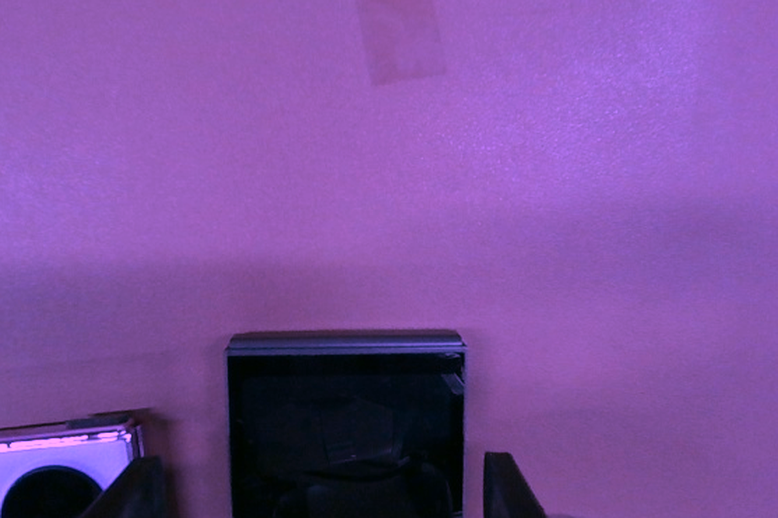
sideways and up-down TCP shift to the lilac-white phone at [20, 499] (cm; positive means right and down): (-9.0, 0.8)
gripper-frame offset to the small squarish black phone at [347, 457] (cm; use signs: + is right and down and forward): (0.6, -0.3, -0.1)
